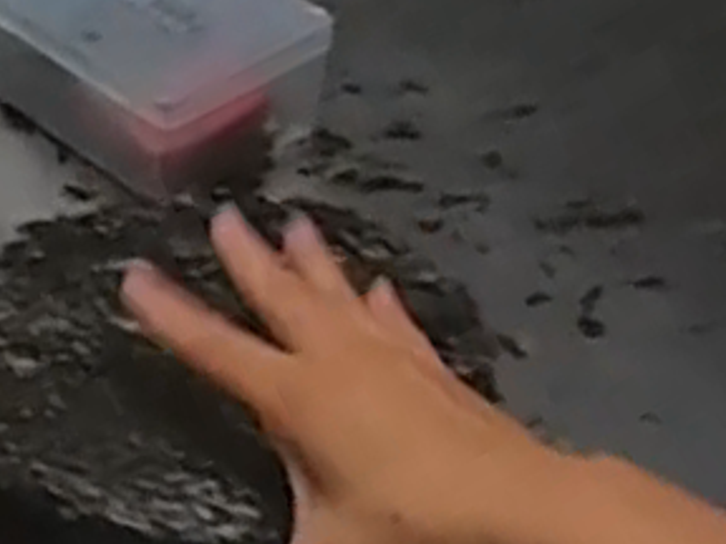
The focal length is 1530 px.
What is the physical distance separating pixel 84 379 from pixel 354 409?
12.6 cm

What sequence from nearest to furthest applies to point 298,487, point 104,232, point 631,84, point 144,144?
point 298,487 < point 104,232 < point 144,144 < point 631,84

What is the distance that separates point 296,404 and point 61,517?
8.7cm

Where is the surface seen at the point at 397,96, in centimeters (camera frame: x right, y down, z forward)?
(2.0, -10.7, 93.2)

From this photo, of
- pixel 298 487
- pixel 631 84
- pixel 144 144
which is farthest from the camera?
pixel 631 84

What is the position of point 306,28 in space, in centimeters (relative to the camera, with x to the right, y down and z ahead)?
(-3.1, -13.1, 81.8)

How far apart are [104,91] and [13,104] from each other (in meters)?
0.108

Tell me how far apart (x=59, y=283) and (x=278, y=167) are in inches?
10.62

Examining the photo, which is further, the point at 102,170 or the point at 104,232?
the point at 102,170

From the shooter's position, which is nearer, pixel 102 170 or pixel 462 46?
pixel 102 170

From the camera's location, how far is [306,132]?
861 mm

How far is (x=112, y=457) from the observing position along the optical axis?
0.500 meters

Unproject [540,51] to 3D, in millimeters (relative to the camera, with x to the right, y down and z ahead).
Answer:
(112, -140, 979)

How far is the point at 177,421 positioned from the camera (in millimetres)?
519

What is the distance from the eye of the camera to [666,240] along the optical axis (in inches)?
31.64

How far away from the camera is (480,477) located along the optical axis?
16.93 inches

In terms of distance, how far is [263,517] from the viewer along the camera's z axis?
483mm

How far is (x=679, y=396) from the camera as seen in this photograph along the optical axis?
2.378 ft

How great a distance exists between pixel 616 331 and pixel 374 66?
262 millimetres

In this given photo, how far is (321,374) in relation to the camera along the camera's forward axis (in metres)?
0.466

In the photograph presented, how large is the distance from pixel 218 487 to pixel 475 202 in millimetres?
369

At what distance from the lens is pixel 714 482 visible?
2.260 feet

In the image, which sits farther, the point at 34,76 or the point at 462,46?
the point at 462,46
